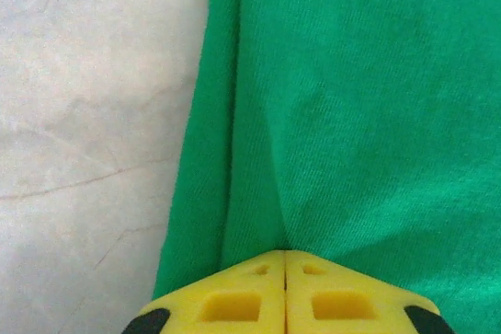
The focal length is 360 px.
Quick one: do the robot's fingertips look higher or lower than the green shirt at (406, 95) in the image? lower
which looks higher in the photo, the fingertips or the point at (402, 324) the fingertips
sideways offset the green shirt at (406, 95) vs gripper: 3.6 centimeters to the right
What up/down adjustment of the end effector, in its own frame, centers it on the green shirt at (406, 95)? 3.6 centimeters up
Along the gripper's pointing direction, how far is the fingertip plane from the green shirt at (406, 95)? 3.2 centimeters
